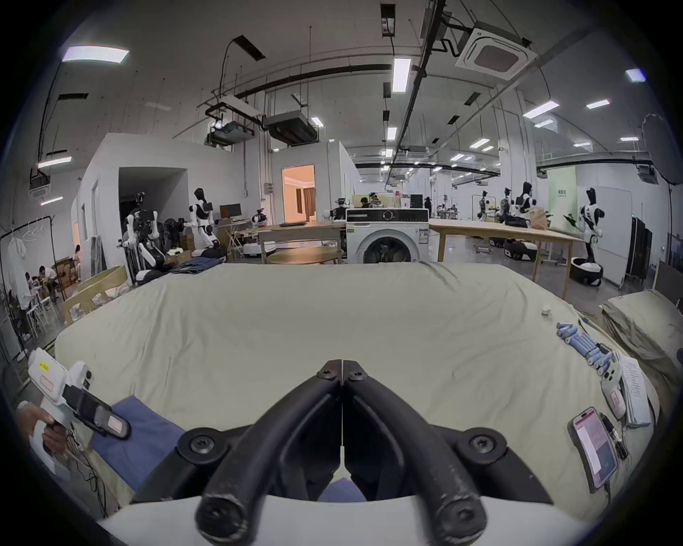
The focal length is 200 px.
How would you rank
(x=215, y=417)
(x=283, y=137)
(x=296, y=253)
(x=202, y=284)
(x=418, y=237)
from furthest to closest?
(x=283, y=137) → (x=296, y=253) → (x=418, y=237) → (x=202, y=284) → (x=215, y=417)

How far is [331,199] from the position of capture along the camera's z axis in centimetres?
612.8

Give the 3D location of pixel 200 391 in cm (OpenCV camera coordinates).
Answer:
(-24.9, 20.9, 26.0)

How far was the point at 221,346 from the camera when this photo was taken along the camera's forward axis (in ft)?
1.282

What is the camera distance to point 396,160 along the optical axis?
7.246 m

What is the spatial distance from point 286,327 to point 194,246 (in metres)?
5.125

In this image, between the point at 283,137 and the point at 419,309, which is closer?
the point at 419,309

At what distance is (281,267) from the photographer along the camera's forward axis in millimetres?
1036

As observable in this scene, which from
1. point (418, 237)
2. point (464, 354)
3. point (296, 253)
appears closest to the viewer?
point (464, 354)

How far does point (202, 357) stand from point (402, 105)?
364.99 inches

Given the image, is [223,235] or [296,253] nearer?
[296,253]

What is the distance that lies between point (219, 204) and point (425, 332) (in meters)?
6.085

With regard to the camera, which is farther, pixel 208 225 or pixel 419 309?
pixel 208 225

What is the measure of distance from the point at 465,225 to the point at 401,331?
1.264m

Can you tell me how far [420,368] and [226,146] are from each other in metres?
7.408

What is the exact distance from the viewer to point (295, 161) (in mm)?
5842

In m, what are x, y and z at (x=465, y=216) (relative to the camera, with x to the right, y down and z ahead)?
(4.568, -2.086, 6.351)

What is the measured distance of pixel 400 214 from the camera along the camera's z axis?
1315 millimetres

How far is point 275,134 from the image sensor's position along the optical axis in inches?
182.46

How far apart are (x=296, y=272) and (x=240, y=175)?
243.90 inches

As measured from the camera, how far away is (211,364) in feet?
1.080

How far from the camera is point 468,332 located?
40.1cm

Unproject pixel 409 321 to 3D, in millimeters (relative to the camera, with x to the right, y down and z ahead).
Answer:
(168, 121, 476)
